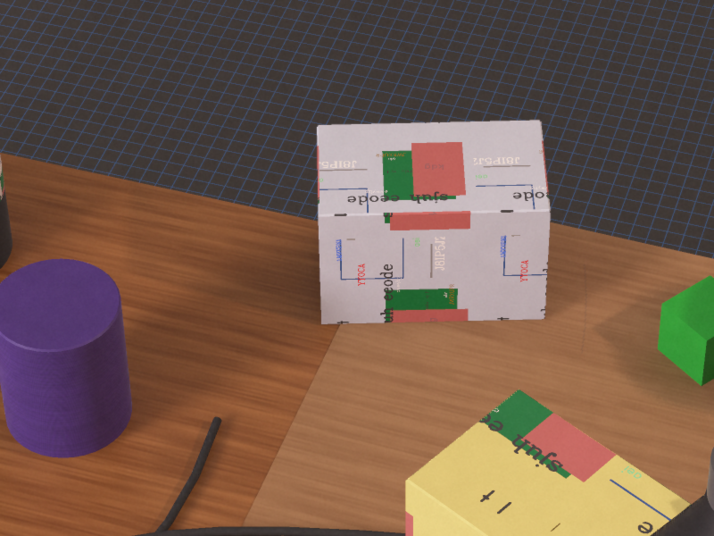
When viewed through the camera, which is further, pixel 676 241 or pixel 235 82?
pixel 235 82

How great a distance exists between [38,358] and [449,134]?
23.9 cm

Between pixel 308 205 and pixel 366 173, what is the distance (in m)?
1.303

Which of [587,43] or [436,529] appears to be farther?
[587,43]

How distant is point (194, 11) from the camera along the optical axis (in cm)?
280.5

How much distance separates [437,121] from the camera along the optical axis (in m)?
2.674

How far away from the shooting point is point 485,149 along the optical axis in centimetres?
129.6

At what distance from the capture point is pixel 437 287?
1.300 m

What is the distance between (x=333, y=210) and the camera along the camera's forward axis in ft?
4.155

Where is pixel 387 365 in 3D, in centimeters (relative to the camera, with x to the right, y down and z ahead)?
(1.5, 4.8, 129.6)

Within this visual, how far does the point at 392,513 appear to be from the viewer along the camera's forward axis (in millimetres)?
1229

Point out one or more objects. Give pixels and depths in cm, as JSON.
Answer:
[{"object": "box", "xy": [432, 221], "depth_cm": 126.9}, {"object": "block", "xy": [690, 330], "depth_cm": 127.0}]

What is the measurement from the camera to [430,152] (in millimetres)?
1295

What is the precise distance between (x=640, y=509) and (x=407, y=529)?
3.82 inches

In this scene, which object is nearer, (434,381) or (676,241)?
(434,381)

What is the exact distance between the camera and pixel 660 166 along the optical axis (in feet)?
8.599

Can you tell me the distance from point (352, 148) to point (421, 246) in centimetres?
6.1

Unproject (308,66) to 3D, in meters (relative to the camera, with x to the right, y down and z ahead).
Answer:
(-0.050, -0.209, 2.738)
